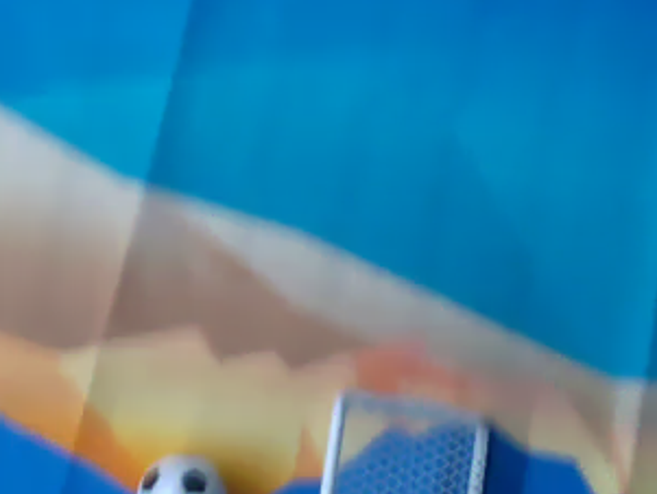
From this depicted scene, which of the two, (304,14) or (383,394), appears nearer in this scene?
(383,394)

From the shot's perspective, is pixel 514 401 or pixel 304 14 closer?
pixel 514 401

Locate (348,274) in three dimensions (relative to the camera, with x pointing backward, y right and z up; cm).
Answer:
(-40.2, 0.8, -1.1)

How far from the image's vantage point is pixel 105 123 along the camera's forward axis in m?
0.412

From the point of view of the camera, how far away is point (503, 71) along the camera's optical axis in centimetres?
41.6

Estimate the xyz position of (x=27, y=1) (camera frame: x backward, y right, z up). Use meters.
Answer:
(-0.420, -0.126, 0.103)

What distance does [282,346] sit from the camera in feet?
1.304

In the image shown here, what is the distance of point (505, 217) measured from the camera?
1.334 ft

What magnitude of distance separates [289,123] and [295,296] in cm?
7.2

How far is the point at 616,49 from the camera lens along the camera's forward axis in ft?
1.371

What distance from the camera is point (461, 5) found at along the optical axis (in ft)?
1.380

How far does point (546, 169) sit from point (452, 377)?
95 mm

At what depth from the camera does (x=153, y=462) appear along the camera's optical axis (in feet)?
1.219

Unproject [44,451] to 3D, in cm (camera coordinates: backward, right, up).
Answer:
(-39.0, -11.3, -8.1)

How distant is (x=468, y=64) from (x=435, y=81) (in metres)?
0.016

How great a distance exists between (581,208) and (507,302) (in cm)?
5.0

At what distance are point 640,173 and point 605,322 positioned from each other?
0.064 m

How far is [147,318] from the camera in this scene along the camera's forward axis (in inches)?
15.68

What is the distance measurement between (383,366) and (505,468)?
63 millimetres

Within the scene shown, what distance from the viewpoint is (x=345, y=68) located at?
16.39 inches
